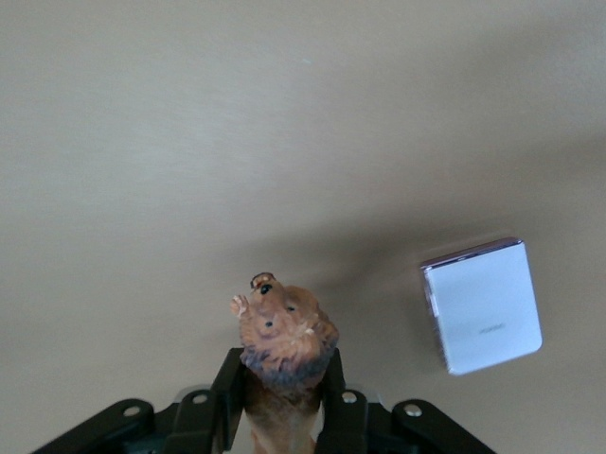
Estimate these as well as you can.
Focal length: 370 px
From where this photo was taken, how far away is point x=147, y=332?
27.2 centimeters.
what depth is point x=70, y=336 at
27.0 centimeters.
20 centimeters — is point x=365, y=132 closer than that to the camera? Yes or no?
No.
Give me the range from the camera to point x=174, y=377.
27.7 centimeters.
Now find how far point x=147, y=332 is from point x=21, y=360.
9.7 centimeters.
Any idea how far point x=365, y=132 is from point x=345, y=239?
7.7 centimeters.
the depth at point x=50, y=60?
24.4 centimeters.
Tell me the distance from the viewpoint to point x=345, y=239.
26.6 centimeters.
